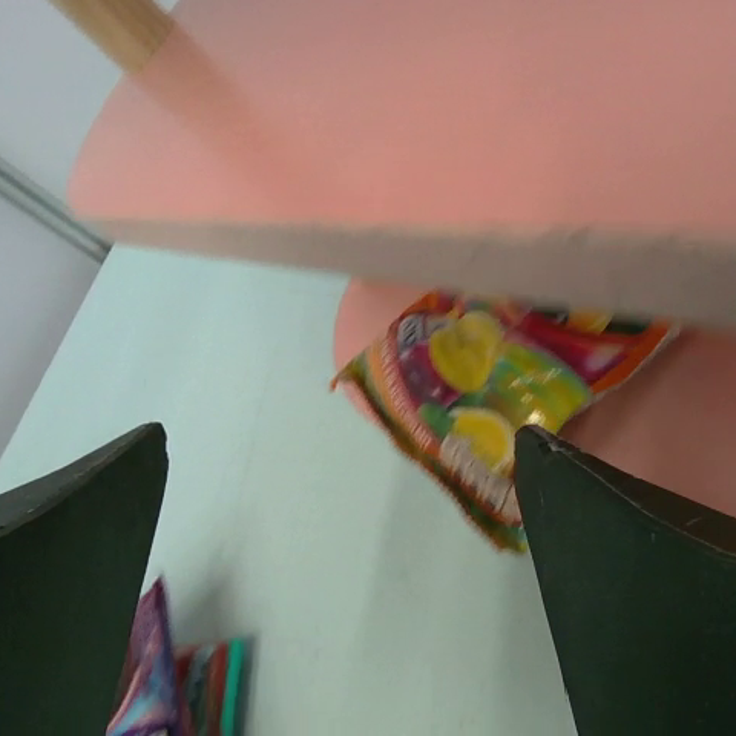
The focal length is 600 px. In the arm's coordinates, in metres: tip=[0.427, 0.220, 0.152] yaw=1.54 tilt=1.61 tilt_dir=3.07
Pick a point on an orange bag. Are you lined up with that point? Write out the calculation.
Orange bag: pixel (489, 384)
Going straight down, the gripper lands at: (501, 558)
Offset right in the image ≈ 0.017 m
Offset up in the image ≈ 0.053 m
Image right, in the arm's axes = (cos(yaw), sin(yaw)) = (cos(1.54), sin(1.54)) = (0.031, 1.000)
Image up, in the arm's axes = (-sin(yaw), cos(yaw)) = (-1.000, 0.031)
Move = offset right × image right + offset up × image up = 0.017 × (0.031, 1.000) + 0.053 × (-1.000, 0.031) = (-0.052, 0.019) m
Goal = tip + move = (0.427, 0.220) + (-0.052, 0.019) = (0.375, 0.239) m
Length of the move = √((-0.052)² + 0.019²) = 0.055 m
Lined up (within 0.02 m)? 0.055 ≥ 0.02, so no
